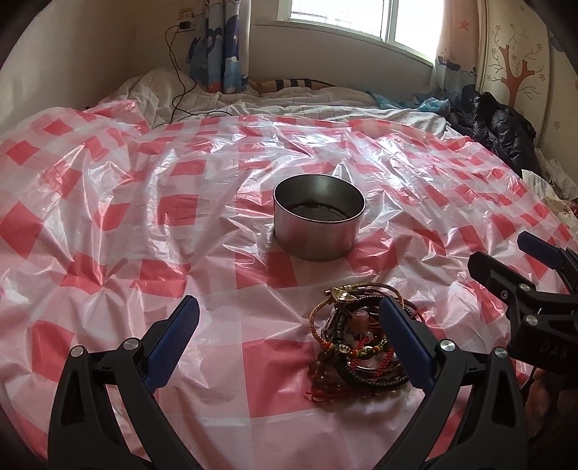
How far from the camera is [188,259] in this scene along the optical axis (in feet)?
0.72

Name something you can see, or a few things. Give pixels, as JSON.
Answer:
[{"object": "round metal tin", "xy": [318, 216]}]

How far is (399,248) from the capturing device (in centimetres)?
22.2

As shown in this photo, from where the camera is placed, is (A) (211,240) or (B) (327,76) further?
(B) (327,76)

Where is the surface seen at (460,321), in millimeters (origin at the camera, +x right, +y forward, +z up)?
(158, 145, -78)

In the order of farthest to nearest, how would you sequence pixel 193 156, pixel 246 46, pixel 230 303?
1. pixel 246 46
2. pixel 193 156
3. pixel 230 303

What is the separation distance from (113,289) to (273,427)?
181mm

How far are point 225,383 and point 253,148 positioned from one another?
0.42 meters

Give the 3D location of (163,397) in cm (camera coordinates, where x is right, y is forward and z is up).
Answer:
(-7.6, 9.4, -10.0)

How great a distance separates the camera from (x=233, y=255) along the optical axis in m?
0.22

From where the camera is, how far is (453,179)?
15.54 inches

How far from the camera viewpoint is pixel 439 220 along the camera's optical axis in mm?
292

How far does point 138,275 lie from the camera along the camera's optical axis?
7.46 inches

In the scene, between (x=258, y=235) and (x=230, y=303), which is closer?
(x=230, y=303)

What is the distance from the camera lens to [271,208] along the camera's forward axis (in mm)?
282

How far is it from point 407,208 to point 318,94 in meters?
0.82

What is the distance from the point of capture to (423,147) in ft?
1.93

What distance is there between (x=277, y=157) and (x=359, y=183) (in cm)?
16.5
